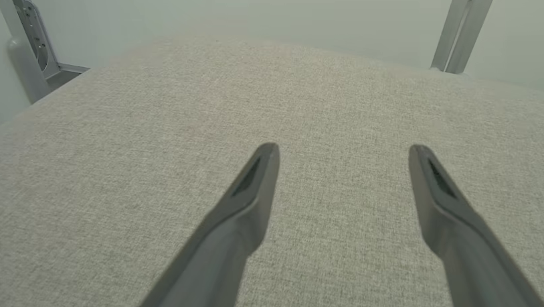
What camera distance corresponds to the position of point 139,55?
1.345 ft

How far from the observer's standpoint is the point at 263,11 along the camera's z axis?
2.387 ft

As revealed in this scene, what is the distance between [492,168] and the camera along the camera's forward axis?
237 mm

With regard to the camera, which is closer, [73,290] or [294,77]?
[73,290]

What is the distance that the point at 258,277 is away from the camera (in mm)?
188

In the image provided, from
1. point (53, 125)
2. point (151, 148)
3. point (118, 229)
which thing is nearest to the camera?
point (118, 229)

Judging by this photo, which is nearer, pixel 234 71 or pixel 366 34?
pixel 234 71

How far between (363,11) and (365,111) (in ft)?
1.514

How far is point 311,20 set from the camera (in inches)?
27.84

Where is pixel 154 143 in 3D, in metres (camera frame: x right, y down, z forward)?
(-0.089, -0.008, 0.272)

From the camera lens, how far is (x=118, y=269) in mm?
197

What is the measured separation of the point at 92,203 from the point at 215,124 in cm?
10.4

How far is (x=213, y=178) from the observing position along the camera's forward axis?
9.50 inches

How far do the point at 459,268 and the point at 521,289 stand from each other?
0.041 feet

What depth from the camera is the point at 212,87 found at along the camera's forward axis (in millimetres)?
336

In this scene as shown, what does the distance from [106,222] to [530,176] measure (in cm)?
30.6

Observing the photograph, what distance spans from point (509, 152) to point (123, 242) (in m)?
0.298

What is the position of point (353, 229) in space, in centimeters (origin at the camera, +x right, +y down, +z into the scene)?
(5.1, 4.8, 20.4)

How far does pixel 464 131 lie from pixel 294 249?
194mm

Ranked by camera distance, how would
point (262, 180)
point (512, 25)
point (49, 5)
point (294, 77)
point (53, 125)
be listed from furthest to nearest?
point (49, 5), point (512, 25), point (294, 77), point (53, 125), point (262, 180)

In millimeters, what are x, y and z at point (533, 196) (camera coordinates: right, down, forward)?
(194, 33, 214)

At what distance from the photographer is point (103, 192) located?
0.782 feet

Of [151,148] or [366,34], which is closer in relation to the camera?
[151,148]
